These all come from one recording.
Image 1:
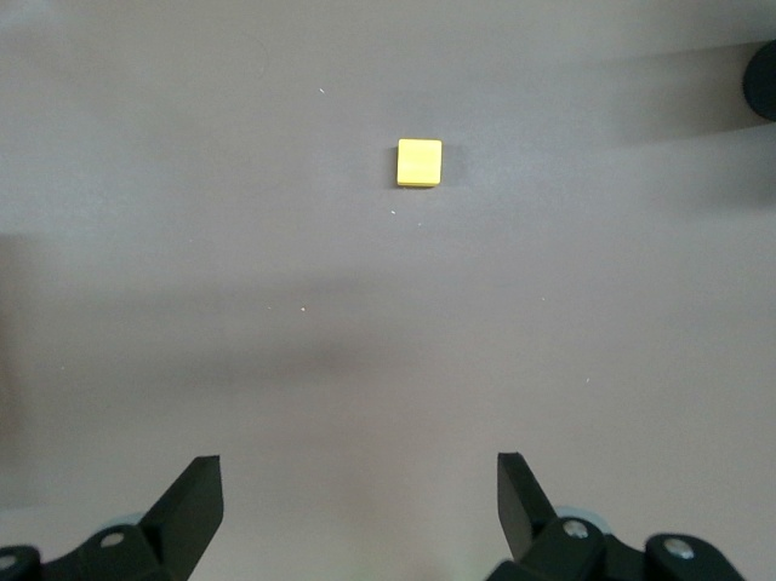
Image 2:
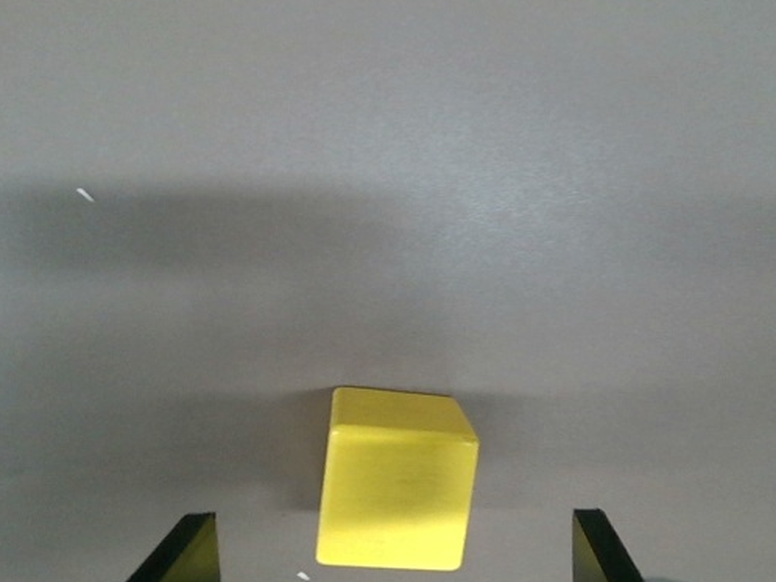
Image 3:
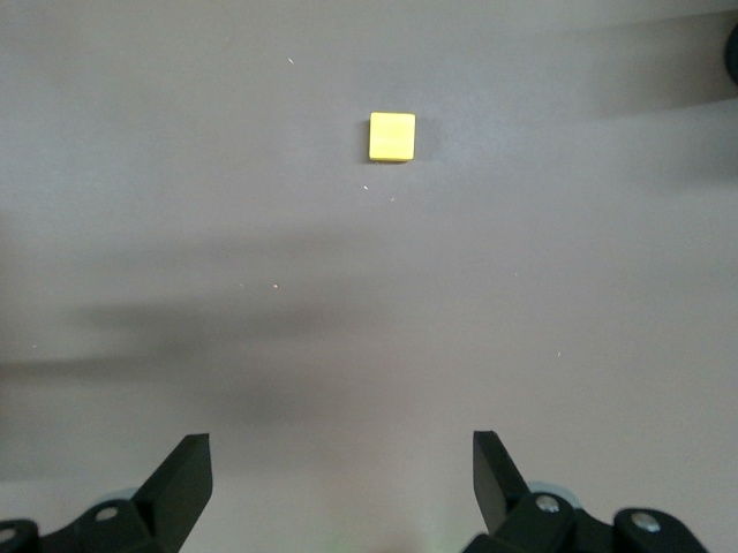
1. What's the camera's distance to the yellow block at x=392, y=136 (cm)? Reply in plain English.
Measured from the camera, the yellow block at x=392, y=136 is 50.0 cm away.
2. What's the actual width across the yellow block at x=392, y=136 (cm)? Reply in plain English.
The yellow block at x=392, y=136 is roughly 5.0 cm across.
